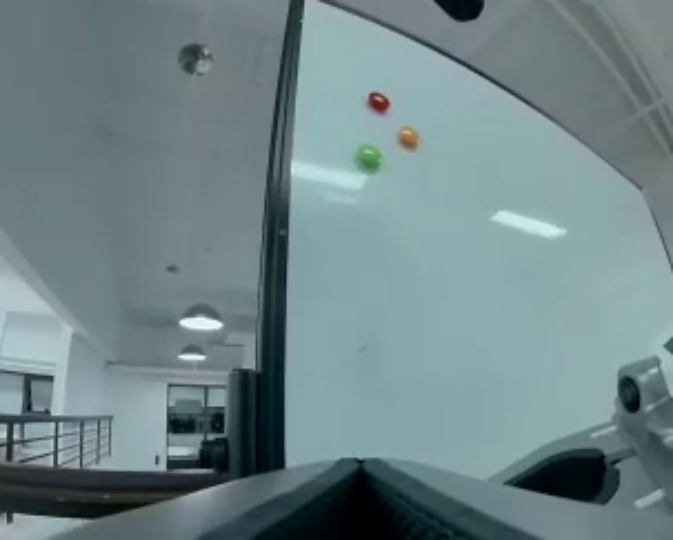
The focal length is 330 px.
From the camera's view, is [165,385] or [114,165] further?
[165,385]

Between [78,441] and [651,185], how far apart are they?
7653mm

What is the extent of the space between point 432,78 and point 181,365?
5421 mm

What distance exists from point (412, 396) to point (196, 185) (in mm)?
3540

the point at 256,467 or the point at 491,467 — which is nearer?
the point at 256,467

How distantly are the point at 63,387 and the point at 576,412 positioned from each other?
16.491 feet

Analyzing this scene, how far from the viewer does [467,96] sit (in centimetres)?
52.0

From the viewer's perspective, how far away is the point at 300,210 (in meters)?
0.293

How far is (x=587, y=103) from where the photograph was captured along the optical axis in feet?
8.242

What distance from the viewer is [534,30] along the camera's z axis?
2.015 m

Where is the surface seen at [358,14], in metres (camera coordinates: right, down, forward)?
(0.031, -0.427, 0.491)

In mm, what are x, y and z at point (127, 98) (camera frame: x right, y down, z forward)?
(-1714, -1422, 2410)

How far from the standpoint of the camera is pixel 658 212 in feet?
9.454

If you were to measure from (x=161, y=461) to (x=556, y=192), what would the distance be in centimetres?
552.2

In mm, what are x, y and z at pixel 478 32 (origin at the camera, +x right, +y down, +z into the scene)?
(1017, -1793, 2108)

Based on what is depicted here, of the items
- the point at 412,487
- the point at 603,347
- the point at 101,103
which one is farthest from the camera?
the point at 101,103

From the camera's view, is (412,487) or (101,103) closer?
(412,487)

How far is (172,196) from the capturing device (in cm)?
339.8

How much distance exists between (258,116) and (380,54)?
8.369ft

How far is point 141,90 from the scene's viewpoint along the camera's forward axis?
236.9 cm

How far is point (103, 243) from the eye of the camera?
349.1 centimetres

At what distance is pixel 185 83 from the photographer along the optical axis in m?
2.382

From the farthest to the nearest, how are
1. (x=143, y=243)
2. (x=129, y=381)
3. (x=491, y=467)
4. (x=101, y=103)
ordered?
(x=129, y=381) → (x=143, y=243) → (x=101, y=103) → (x=491, y=467)
